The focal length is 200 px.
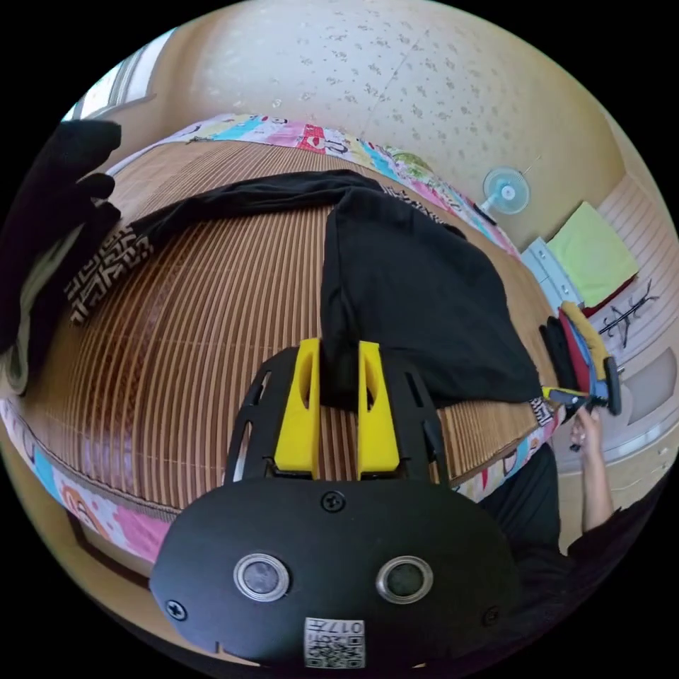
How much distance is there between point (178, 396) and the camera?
0.118 meters

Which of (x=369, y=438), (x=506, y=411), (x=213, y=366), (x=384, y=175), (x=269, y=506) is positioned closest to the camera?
(x=269, y=506)

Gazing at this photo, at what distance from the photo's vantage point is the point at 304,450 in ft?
0.212

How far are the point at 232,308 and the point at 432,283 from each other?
10.17 inches

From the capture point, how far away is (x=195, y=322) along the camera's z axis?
147 mm

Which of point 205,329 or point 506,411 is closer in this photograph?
point 205,329

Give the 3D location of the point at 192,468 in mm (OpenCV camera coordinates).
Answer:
(-107, 87, 100)

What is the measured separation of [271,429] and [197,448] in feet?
0.309

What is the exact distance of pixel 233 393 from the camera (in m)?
0.135

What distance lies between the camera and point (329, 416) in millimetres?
151

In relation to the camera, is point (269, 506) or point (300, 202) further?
point (300, 202)

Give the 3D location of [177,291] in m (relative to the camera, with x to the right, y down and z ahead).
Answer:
(-0.163, -0.053, 0.151)

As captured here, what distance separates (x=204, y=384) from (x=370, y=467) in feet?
0.445

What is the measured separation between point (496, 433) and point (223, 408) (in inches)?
12.17

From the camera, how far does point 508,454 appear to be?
0.662 feet

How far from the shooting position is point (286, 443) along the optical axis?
6.6 cm

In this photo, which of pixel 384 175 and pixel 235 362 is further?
pixel 384 175

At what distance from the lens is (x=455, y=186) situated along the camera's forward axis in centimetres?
109.2

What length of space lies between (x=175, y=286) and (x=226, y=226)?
0.107 meters

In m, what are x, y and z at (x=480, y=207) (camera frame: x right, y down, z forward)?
(1.034, -1.040, 1.076)

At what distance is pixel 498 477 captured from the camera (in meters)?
0.191

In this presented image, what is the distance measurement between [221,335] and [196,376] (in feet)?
0.132

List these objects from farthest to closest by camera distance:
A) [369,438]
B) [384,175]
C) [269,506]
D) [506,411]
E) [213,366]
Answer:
[384,175], [506,411], [213,366], [369,438], [269,506]
